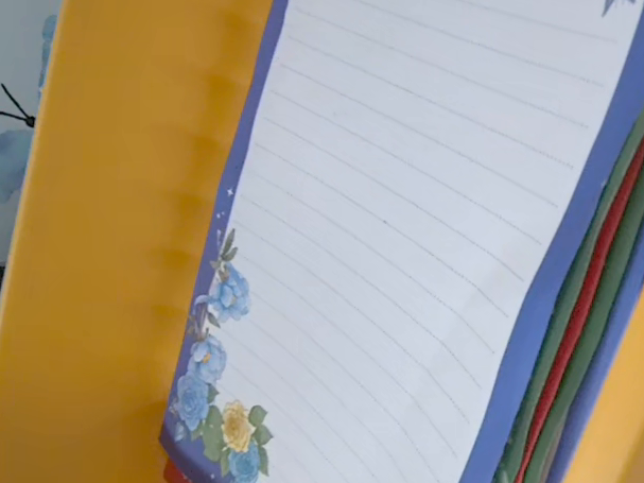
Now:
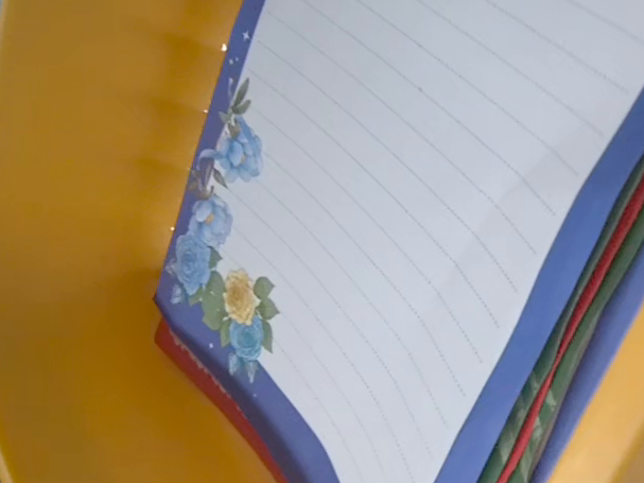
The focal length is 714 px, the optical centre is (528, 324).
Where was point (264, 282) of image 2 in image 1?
[258, 410]
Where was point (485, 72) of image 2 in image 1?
[431, 222]
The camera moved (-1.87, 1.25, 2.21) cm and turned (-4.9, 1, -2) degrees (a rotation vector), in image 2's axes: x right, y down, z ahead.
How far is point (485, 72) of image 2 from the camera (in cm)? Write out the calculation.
Same point in image 1: (431, 222)
Lens distortion: small, but non-square pixels can throw off triangulation
Depth ≈ 17.2 cm
